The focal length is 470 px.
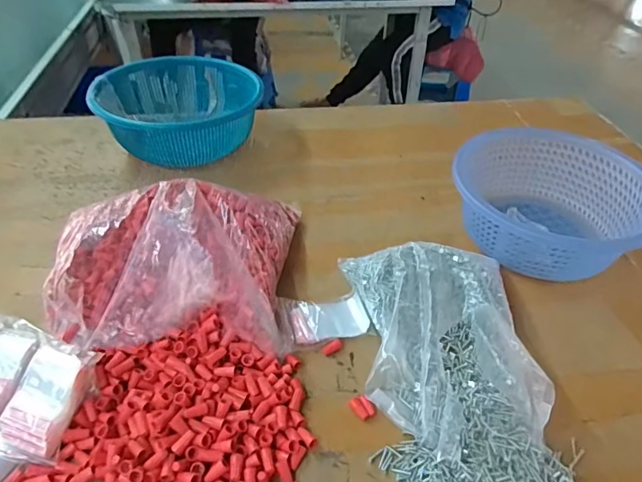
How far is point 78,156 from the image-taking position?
2.776 ft

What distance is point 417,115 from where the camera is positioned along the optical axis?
1.044 meters

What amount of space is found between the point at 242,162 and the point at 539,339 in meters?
0.568

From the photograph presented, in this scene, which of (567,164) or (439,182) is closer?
(567,164)

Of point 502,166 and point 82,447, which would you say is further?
point 502,166

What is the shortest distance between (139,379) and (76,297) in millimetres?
110

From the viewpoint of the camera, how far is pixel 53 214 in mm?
731

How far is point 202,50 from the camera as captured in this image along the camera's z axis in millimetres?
2173

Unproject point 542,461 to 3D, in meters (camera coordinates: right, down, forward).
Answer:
(0.202, 0.202, 0.424)

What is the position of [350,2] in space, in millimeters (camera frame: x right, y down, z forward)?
(96, -779, 1567)

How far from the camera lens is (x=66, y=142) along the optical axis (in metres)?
0.875

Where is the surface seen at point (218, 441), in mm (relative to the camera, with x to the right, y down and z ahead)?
(-94, 185, 435)

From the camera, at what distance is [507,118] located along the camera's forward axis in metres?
1.025

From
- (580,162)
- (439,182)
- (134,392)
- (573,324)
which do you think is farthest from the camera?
(439,182)

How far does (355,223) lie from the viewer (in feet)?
2.413

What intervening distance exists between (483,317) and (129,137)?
1.973 ft

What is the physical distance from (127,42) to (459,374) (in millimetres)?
1585

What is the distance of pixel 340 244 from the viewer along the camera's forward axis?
0.703 meters

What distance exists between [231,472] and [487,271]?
1.200ft

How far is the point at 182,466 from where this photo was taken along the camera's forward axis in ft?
1.368

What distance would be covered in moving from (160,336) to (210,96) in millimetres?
602

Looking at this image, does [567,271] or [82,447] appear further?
[567,271]

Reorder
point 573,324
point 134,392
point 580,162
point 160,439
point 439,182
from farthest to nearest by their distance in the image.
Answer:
point 439,182, point 580,162, point 573,324, point 134,392, point 160,439
